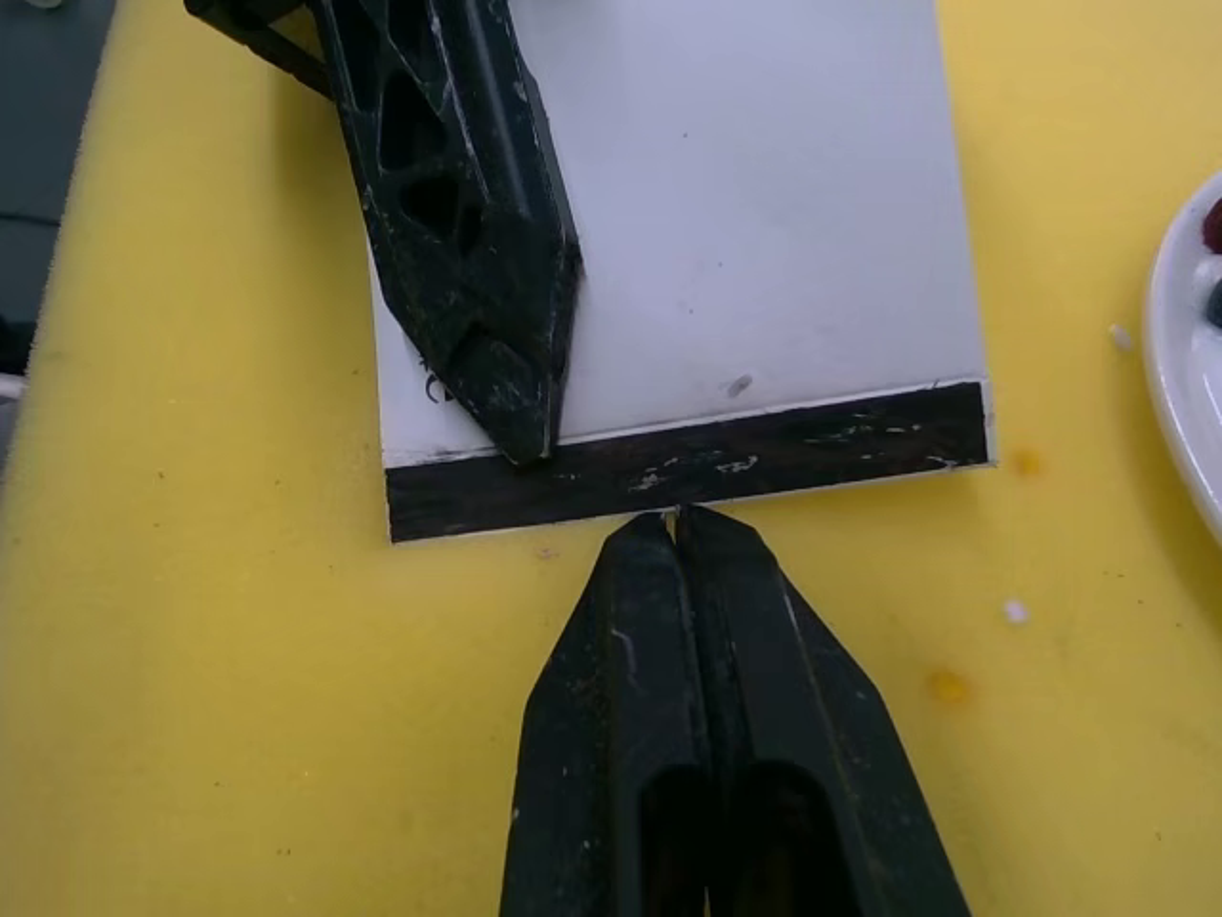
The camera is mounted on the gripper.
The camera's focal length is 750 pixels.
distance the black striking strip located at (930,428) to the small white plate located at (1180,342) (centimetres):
4.5
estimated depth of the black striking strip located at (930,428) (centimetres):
10.0
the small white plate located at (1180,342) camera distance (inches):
4.3
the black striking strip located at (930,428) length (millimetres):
82
